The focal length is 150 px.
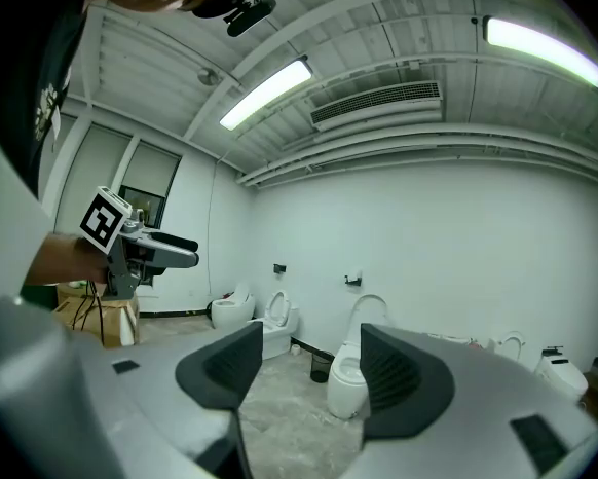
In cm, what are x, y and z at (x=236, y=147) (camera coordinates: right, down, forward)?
(-105.4, -156.0, 234.0)

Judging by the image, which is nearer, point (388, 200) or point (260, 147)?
point (388, 200)

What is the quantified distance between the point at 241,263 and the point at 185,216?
4.560ft

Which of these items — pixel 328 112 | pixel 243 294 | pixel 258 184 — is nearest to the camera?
pixel 328 112

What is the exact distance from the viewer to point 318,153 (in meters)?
1.947

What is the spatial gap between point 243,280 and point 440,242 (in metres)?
3.191

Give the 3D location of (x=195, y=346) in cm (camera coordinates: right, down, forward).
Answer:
(-4.5, 4.6, 5.1)

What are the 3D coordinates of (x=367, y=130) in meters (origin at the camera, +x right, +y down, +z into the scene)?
(0.711, -1.176, 1.382)

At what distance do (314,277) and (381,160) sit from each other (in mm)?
1749

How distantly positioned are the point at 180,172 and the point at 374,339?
119.49 inches

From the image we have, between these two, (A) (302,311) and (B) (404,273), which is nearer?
(B) (404,273)

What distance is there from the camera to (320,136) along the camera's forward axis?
1.664 meters

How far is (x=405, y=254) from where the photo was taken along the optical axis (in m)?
1.412

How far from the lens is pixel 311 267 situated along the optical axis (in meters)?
2.080

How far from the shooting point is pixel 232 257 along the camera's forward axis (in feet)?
9.492

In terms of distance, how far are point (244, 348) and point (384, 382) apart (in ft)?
0.253

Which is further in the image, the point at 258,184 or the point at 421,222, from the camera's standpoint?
the point at 258,184

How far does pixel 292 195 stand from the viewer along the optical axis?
2.561 meters

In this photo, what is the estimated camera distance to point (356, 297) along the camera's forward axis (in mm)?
1641

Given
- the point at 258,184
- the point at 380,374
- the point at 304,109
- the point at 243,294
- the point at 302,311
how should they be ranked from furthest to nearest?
the point at 258,184
the point at 243,294
the point at 302,311
the point at 304,109
the point at 380,374

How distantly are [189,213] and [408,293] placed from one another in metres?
3.210

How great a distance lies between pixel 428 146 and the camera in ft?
4.274

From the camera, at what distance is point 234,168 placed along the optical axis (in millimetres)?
2840
